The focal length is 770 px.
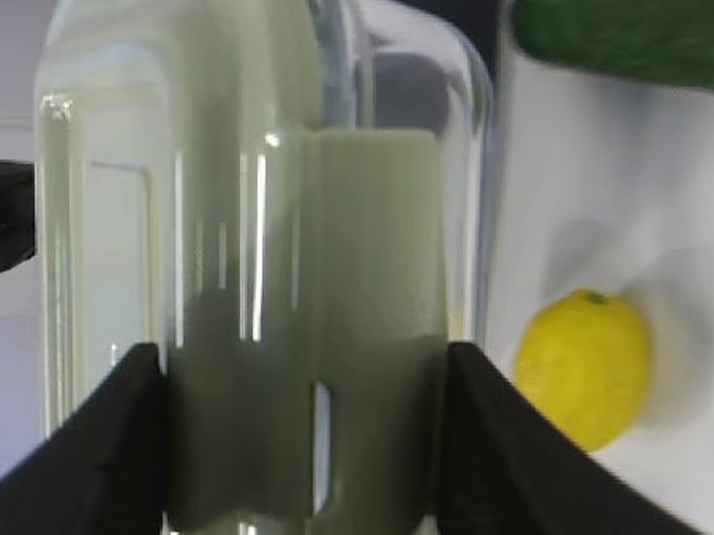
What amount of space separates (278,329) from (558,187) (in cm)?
28.2

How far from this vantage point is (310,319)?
9.8cm

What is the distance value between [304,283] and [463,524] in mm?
37

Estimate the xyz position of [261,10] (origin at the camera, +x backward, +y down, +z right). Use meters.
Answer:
(-0.099, -0.034, -0.012)

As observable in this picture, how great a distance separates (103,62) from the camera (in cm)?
12.8

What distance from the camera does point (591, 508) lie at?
0.08 m

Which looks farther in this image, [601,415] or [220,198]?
[601,415]

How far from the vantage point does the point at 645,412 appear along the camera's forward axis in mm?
323

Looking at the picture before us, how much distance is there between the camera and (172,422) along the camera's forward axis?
0.11 m

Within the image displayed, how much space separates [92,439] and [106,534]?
1.2 centimetres

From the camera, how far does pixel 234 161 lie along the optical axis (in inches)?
3.94

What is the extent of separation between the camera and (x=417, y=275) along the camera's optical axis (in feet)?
0.34

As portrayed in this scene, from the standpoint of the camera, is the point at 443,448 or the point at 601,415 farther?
the point at 601,415

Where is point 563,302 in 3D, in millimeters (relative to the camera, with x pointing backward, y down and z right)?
(-320, 14, 83)

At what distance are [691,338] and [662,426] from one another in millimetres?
39

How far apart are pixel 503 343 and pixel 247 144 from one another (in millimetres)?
316

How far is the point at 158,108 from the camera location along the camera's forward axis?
0.362 feet

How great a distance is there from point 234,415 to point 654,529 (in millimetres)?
51

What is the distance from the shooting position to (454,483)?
0.342 feet

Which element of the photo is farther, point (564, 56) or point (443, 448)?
point (564, 56)

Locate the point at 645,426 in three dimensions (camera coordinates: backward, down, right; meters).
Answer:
(-0.323, 0.063, 0.115)
